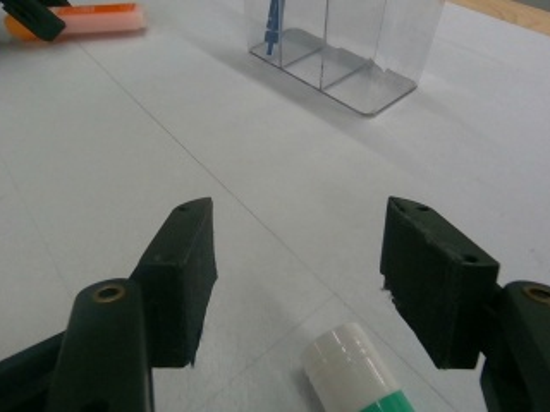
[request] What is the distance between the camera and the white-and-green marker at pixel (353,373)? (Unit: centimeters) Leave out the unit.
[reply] 12.0
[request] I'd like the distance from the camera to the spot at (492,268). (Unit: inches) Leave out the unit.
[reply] 2.7
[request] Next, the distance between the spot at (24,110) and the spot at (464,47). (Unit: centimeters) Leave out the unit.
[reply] 33.7
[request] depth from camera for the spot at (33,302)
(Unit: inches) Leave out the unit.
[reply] 6.5
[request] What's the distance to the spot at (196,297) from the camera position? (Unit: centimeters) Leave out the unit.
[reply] 8.1
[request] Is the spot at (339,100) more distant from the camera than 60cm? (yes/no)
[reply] No
